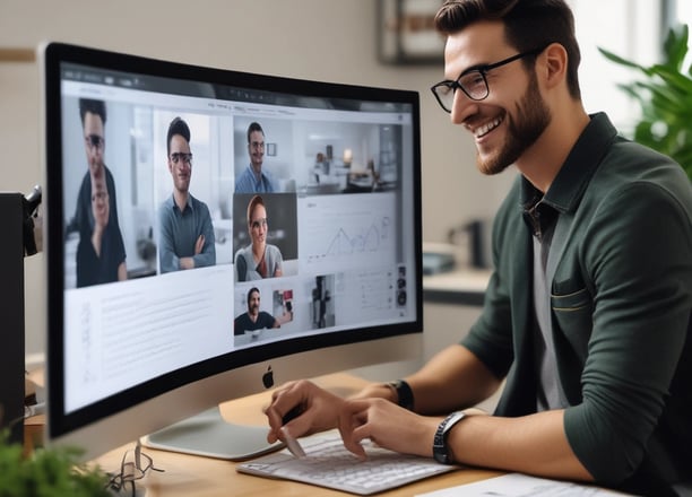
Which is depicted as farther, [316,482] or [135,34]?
[135,34]

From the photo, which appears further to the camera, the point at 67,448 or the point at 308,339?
the point at 308,339

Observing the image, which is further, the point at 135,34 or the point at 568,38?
the point at 135,34

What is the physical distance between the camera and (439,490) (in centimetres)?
116

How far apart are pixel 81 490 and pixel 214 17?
2262mm

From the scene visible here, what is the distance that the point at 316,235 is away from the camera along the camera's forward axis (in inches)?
55.4

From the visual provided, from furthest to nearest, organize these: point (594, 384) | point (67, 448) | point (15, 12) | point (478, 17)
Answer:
point (15, 12) > point (478, 17) > point (594, 384) > point (67, 448)

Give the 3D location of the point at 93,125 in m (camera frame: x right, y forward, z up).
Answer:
(-0.27, 1.02, 0.13)

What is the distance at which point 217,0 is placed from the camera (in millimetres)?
2799

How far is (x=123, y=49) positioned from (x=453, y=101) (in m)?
1.46

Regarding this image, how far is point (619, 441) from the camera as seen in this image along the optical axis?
3.89 ft

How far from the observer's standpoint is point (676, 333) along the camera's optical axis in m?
1.22

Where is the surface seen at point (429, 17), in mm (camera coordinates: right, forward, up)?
(263, 3092, 733)

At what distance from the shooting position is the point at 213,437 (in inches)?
54.7

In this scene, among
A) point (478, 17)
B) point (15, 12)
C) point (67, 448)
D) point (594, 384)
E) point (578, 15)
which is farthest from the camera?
point (578, 15)

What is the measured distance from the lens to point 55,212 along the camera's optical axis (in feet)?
3.16

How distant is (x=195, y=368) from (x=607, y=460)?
0.52 meters

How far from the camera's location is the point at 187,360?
1.20 m

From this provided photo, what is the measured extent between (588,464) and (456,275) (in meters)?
1.93

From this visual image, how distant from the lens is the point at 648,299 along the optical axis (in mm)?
1211

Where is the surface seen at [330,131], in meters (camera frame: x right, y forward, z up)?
(-0.02, 1.42, 0.17)

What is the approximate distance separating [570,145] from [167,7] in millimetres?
1575

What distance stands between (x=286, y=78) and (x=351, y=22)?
1.80 meters
